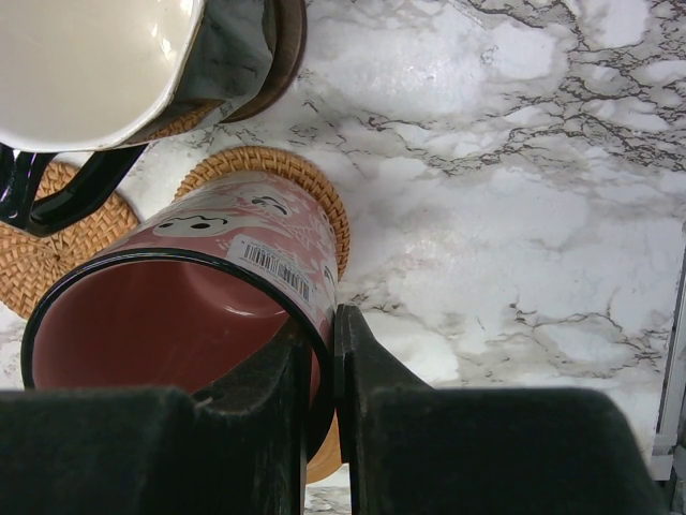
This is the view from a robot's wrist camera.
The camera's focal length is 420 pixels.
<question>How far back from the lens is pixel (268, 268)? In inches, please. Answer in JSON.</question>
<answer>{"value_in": 4.4}</answer>
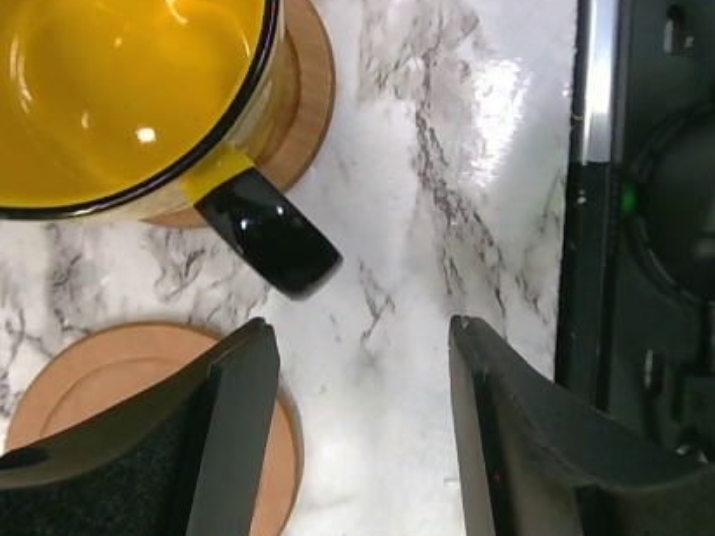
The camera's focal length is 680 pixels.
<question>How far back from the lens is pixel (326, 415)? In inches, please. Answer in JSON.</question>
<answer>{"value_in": 8.7}</answer>
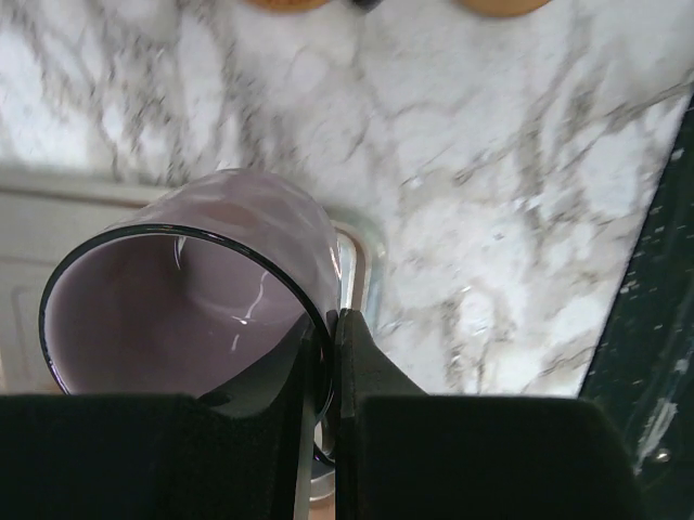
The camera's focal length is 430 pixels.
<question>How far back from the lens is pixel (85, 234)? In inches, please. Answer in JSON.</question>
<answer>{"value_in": 11.3}</answer>
